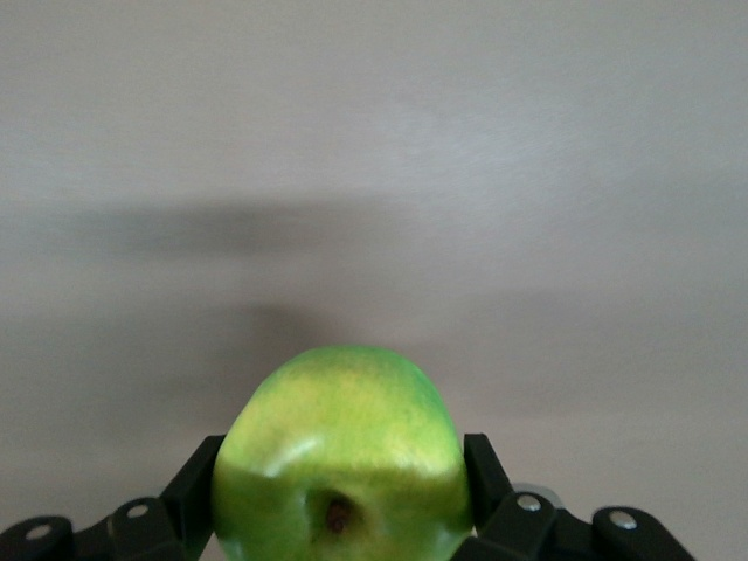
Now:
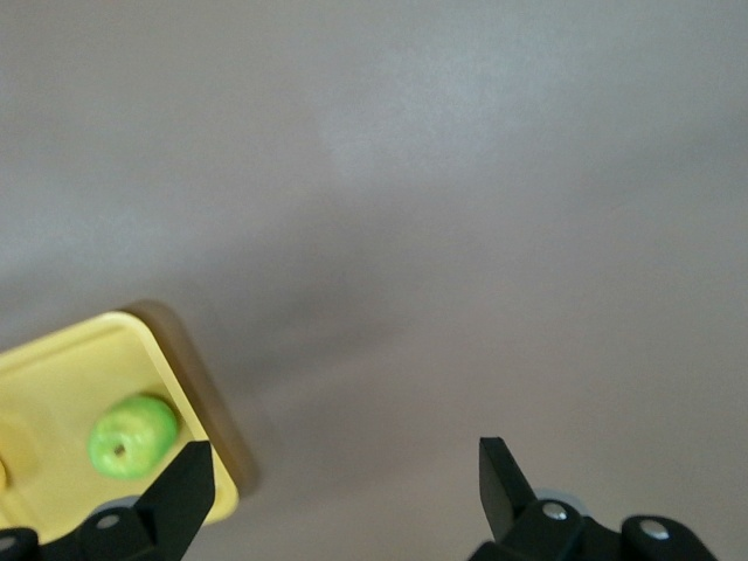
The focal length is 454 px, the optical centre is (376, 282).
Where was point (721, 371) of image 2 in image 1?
out of view
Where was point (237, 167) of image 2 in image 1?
[74, 187]
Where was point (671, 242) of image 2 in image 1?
[684, 525]
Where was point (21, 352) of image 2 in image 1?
out of view
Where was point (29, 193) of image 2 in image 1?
out of view
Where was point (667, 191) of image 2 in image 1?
[705, 455]
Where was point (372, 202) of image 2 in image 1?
[279, 324]
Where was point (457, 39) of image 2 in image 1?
[500, 133]
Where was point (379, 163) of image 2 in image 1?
[312, 268]
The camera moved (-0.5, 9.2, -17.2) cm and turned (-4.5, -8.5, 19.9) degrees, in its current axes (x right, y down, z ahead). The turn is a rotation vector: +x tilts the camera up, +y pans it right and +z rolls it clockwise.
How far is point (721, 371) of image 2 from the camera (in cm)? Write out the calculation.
In image 1: out of view, so can't triangulate
Depth ≈ 47.6 cm
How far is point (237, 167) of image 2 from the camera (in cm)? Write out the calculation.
In image 1: (74, 187)
Lens distortion: small
Corrected for the turn = (74, 187) rotated by (4.5, 8.5, -19.9) degrees = (141, 250)
Disparity in x = 141 - 237 = -96 px
Pixels from centre = 141 - 376 = -235 px
Depth = (focal length × move right - pixels from centre × move ahead) / disparity = (454 × (-0.5) - (-235) × (-17.2)) / (-96) = (-227 - 4042) / (-96) = -4269 / (-96) = 44.5 cm
